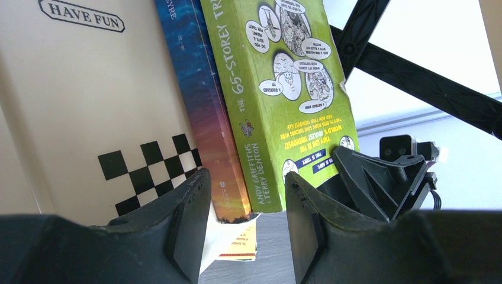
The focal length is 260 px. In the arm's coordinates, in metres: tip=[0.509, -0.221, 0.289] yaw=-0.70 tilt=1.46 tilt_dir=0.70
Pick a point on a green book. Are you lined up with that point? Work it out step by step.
Green book: pixel (279, 67)
Spot straight below the gripper: (200, 185)
Error right in the picture ≈ 0.006 m
Error up in the picture ≈ 0.075 m
Picture right, in the arm's axes = (cos(yaw), sin(yaw)) = (cos(-0.70), sin(-0.70)) = (0.765, -0.644)
Picture up, in the arm's axes = (-sin(yaw), cos(yaw)) = (0.644, 0.765)
Move = error right × picture right + error up × picture up = 0.006 × (0.765, -0.644) + 0.075 × (0.644, 0.765) = (0.053, 0.054) m
Goal = tip + move = (0.509, -0.221) + (0.053, 0.054) = (0.562, -0.167) m
Distance to move = √(0.053² + 0.054²) = 0.076 m
Lined up (within 0.02 m)? 0.076 ≥ 0.02, so no
